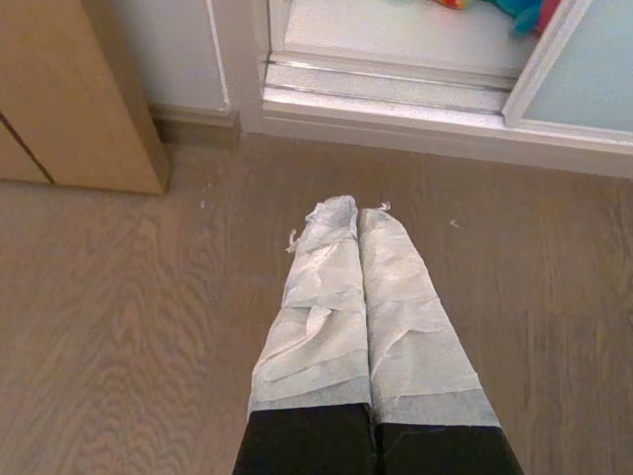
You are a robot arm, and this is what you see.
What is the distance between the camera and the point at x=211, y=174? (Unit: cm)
Approx. 84.8 cm.
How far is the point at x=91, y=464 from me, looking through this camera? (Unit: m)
Approx. 0.673 m.
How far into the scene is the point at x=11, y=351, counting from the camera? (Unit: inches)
Approx. 28.5 in.
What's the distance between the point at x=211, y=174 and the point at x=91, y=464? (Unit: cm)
Approx. 42.8 cm.
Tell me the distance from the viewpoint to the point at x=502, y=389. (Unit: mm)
Approx. 734 mm.
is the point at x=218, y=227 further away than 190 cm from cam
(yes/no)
No.
